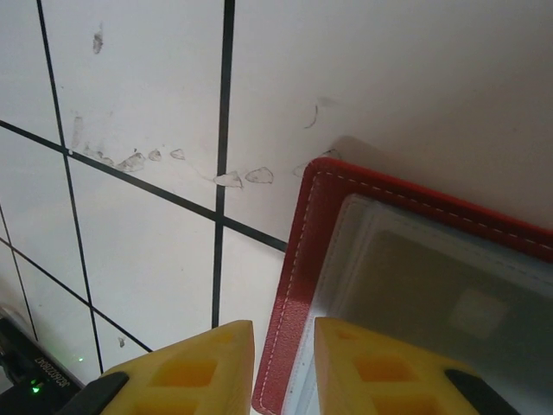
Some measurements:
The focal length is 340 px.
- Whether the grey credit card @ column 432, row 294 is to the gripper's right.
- Yes
